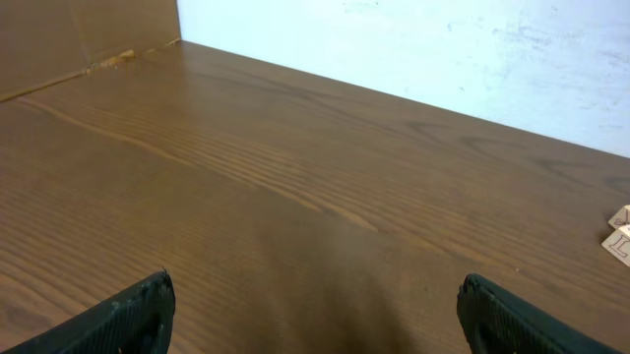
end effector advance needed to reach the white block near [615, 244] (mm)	201
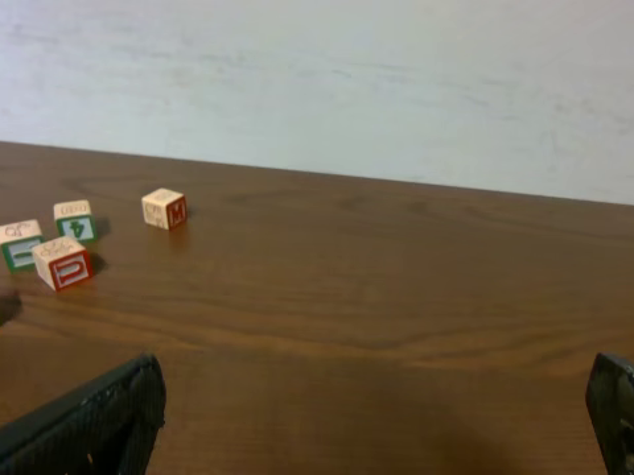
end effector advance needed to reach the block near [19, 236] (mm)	254
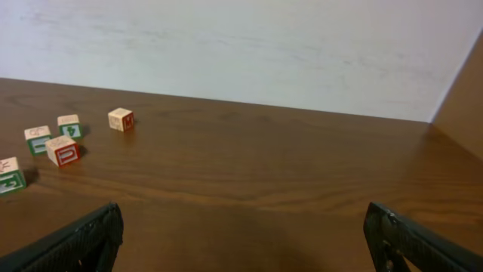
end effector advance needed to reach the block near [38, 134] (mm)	254
